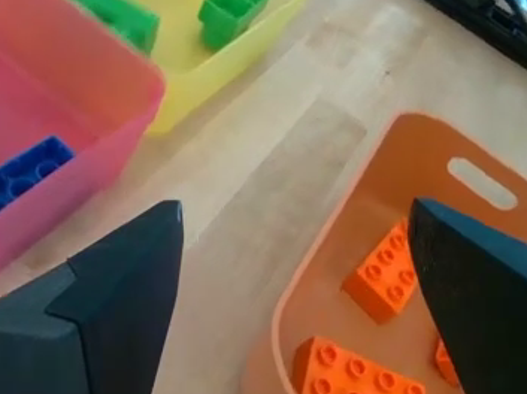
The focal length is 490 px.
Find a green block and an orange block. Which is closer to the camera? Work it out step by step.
Green block: at (129, 18), depth: about 32.0 cm
Orange block: at (381, 284), depth: about 27.3 cm
Depths: 27.3 < 32.0
Closer to the camera: orange block
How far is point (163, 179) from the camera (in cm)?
29.2
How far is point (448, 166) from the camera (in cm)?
30.7
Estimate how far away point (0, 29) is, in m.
0.295
